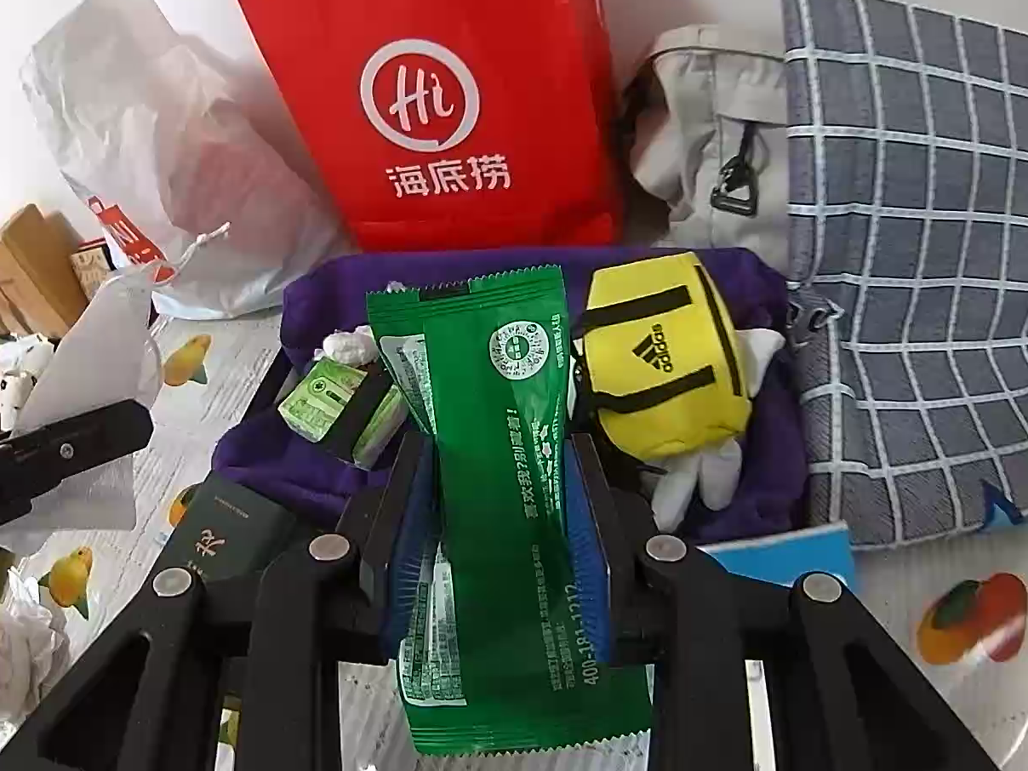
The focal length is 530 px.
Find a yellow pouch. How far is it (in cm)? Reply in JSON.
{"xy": [659, 345], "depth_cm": 25.4}
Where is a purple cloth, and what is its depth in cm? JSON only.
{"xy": [262, 456], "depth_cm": 32.0}
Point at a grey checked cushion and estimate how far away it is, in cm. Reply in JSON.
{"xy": [910, 141], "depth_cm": 21.2}
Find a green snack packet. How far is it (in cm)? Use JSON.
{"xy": [498, 667], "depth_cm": 9.6}
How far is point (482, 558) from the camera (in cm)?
10.9
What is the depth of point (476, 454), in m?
0.122
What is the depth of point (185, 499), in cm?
33.0
